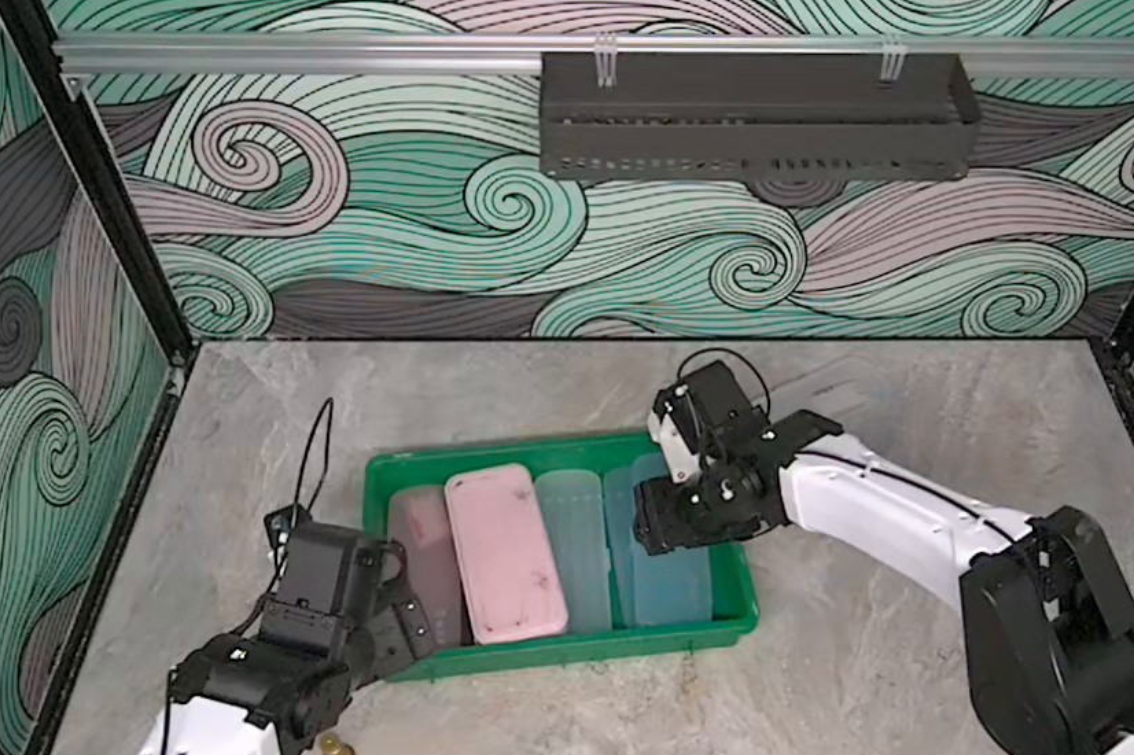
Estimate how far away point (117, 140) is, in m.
1.061
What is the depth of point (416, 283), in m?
1.227
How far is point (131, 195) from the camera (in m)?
1.112
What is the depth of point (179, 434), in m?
1.143
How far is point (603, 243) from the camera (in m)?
1.175
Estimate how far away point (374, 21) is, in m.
0.953
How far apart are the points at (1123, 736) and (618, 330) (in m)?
0.797
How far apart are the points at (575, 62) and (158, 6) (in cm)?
40.4
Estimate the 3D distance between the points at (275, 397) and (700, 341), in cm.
52.0
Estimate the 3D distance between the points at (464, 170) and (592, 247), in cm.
17.4
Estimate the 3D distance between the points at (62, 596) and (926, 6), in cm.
103.7
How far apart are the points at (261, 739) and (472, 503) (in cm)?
49.5
